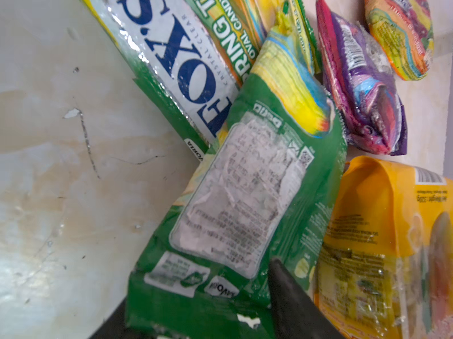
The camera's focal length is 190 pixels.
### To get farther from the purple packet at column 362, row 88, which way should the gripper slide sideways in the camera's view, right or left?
Left

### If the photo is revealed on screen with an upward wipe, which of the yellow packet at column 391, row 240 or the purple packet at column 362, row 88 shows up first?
The yellow packet

